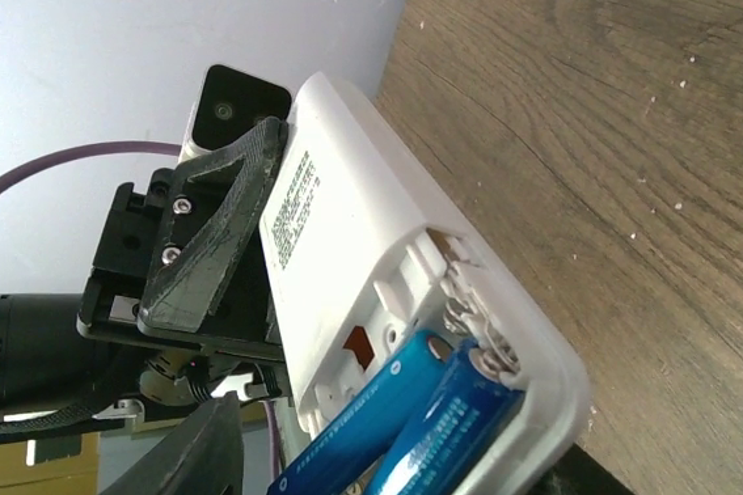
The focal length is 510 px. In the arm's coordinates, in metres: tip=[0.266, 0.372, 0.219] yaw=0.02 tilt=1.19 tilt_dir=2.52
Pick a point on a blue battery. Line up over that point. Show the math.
Blue battery: pixel (359, 436)
Where the gripper would land: (389, 427)
Error right in the image: about 0.011 m, ignoring height (the point only appears left of the landing spot because of the viewpoint)
Error up in the image: about 0.002 m
Image right, in the arm's axes = (cos(yaw), sin(yaw)) = (cos(0.02), sin(0.02)) = (1.000, 0.020)
Image up, in the arm's axes = (-sin(yaw), cos(yaw)) = (-0.020, 1.000)
Move = error right * image right + error up * image up = 0.011 * (1.000, 0.020) + 0.002 * (-0.020, 1.000) = (0.011, 0.002) m
Goal = tip + move = (0.266, 0.372) + (0.011, 0.002) = (0.277, 0.374) m
Distance to move = sqrt(0.011^2 + 0.002^2) = 0.011 m
Lined up before the move (within 0.02 m)? 0.011 < 0.02, so yes
